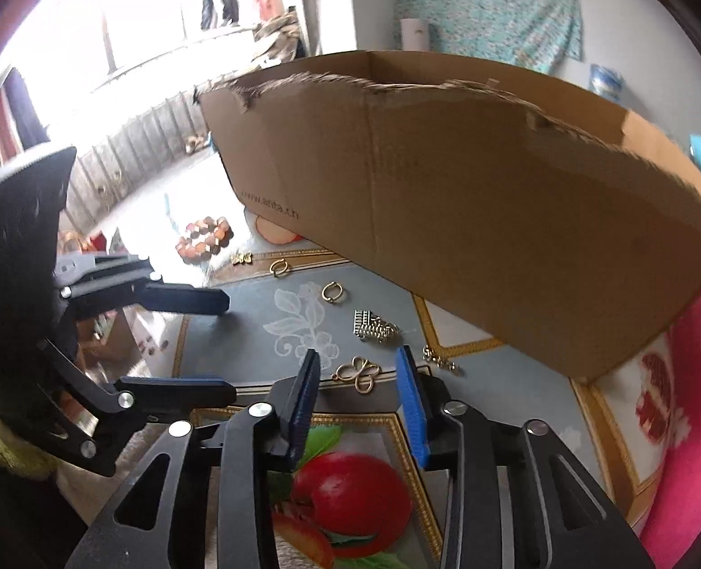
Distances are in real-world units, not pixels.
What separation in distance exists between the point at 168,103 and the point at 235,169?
8.101ft

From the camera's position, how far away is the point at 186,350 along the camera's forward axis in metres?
0.142

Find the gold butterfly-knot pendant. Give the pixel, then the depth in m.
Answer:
(359, 375), 0.123 m

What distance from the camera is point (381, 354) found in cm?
12.9

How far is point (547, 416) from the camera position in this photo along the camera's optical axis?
0.094m

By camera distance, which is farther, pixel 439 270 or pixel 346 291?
pixel 346 291

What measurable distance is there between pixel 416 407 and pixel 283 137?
132 mm

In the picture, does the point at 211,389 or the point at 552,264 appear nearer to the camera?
the point at 552,264

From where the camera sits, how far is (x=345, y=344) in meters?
0.135

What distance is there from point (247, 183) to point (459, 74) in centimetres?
22.5

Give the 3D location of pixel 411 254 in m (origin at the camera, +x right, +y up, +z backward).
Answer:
(0.029, 0.014, -0.127)

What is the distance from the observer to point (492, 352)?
0.396ft

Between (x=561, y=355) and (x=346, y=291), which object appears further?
(x=346, y=291)

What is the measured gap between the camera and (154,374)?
133 mm

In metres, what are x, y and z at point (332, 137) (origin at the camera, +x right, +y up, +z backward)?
(-0.008, 0.062, -0.104)

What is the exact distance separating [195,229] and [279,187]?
0.364 ft

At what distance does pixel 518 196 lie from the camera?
0.233ft

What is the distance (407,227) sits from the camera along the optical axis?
0.379 ft
